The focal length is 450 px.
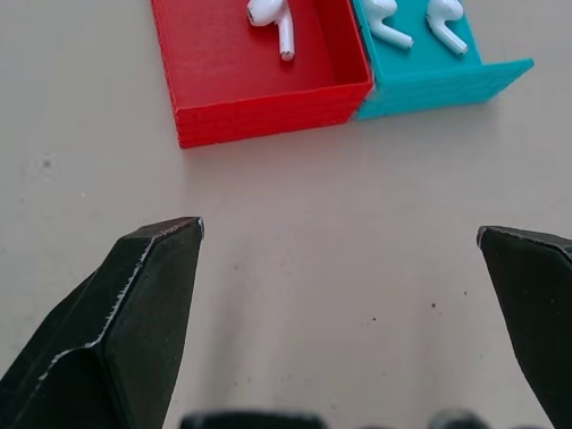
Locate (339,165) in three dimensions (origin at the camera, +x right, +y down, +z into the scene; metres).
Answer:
(0.022, -0.020, 0.182)

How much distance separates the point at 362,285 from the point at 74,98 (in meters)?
0.130

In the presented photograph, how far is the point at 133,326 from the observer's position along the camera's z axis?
0.066 meters

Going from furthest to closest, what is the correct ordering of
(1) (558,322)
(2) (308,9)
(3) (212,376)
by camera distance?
1. (2) (308,9)
2. (3) (212,376)
3. (1) (558,322)

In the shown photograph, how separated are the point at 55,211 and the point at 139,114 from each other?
47 millimetres

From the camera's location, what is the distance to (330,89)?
0.154 meters

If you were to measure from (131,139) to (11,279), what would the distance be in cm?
6.3

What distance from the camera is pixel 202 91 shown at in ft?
0.583

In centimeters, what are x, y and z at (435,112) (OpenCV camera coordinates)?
(6.6, -4.5, 19.5)

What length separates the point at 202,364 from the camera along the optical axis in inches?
6.14

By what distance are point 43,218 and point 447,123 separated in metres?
0.164

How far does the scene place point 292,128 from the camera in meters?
0.179

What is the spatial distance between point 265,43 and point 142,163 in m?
0.071

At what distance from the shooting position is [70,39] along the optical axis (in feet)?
0.584

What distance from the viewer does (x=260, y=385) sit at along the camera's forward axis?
15.7cm

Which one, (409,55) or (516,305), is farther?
(409,55)

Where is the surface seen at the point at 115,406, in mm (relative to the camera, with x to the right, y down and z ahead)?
(-23, 26, 63)

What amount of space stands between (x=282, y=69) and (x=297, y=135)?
0.029 metres

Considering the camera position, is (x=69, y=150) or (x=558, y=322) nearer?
(x=558, y=322)

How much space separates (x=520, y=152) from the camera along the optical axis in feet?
0.643

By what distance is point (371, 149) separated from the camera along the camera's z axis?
18.6 centimetres

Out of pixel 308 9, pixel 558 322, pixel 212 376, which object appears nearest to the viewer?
pixel 558 322

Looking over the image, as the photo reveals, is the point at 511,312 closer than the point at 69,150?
Yes
